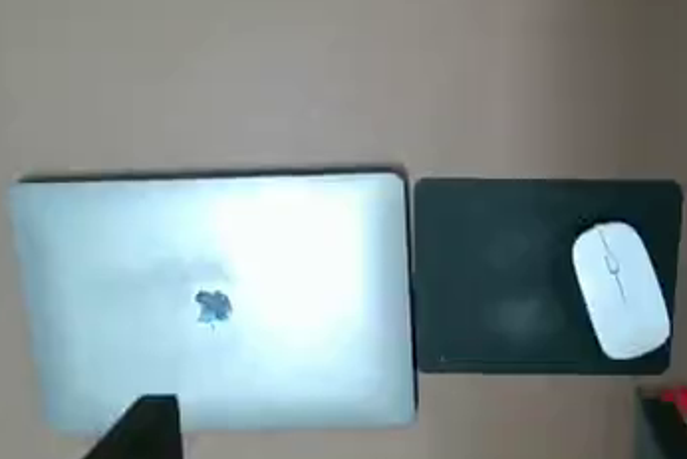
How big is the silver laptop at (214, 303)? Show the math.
Actual size ≈ 30.3 cm
Opposite edges: (29, 308), (408, 298)
Size in pixels = √((408 - 29)² + (308 - 298)²) = 379 px
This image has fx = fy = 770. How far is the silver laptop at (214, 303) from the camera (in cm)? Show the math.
Depth = focal length × actual size / size in pixels = 770 × 30.3 / 379 = 61.6 cm
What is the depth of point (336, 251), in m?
0.60
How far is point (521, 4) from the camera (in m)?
0.57
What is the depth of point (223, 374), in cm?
62.1
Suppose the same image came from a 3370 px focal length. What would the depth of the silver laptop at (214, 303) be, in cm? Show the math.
Depth = focal length × actual size / size in pixels = 3370 × 30.3 / 379 = 269.4 cm
